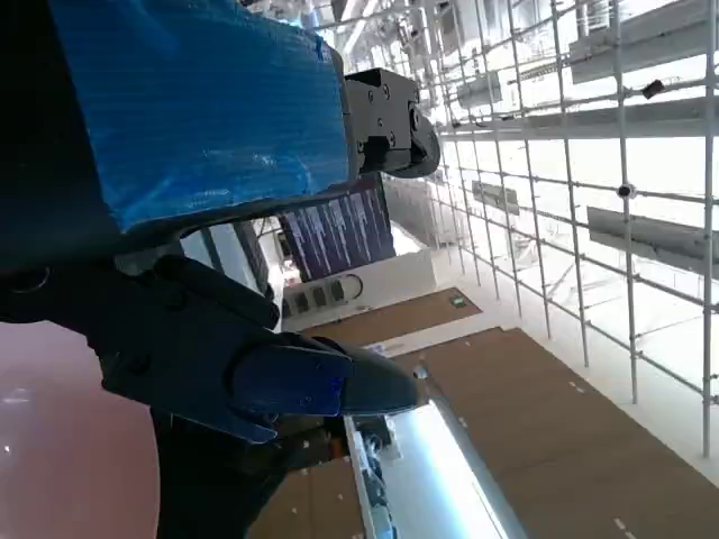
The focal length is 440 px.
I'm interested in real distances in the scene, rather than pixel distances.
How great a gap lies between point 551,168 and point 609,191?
680mm

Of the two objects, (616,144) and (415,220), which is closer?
(616,144)

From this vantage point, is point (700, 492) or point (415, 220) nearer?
point (700, 492)

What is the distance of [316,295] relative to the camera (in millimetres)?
5734

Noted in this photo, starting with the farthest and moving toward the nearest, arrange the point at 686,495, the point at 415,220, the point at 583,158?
the point at 415,220 → the point at 583,158 → the point at 686,495

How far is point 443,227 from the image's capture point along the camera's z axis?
5.903 m

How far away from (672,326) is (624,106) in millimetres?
1493

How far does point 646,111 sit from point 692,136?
0.349 metres

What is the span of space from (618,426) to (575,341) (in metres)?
1.105

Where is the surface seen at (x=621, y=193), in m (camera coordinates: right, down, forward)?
(1.843, -0.550, 3.056)

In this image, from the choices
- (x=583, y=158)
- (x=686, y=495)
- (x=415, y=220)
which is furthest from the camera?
(x=415, y=220)

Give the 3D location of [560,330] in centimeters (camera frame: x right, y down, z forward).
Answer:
(184.8, 53.5, 402.0)

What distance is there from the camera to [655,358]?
3225 mm

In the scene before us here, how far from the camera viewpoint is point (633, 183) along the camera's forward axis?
2.959 m

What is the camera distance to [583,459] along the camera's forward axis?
262.2 cm

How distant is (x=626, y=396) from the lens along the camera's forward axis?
307.9 cm

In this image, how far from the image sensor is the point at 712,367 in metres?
2.719

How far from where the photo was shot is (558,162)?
3.636 metres

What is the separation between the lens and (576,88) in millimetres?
3130

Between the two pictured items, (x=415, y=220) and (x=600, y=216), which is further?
(x=415, y=220)

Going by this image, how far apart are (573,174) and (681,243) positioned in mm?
1034

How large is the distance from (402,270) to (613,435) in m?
3.129

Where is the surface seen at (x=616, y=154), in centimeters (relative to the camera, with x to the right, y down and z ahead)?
(178.0, -81.5, 301.4)
